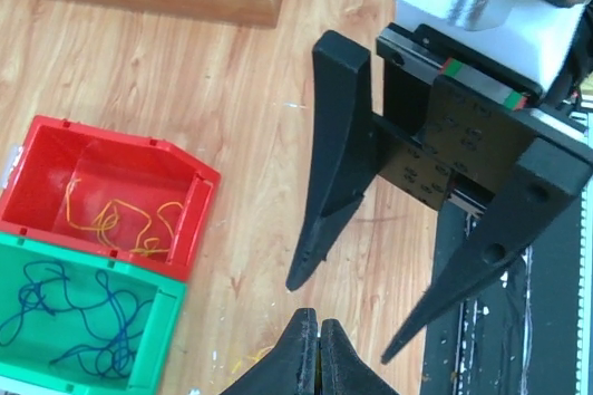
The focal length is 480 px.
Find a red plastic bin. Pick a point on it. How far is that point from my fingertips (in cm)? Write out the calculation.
Where the fingertips would meet: pixel (318, 323), depth ≈ 14.9 cm
Red plastic bin: pixel (109, 192), depth ≈ 52.5 cm
Forward = object depth − fingertip depth = 52.5 − 14.9 = 37.6 cm
Right of the fingertips ≈ -23.0 cm
Down from the fingertips ≈ -9.7 cm
Total distance = √(forward² + right² + down²) = √(37.6² + (-23.0)² + (-9.7)²) = 45.1 cm
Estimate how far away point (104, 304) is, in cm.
49.7
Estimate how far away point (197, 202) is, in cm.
48.7
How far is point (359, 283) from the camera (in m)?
0.508
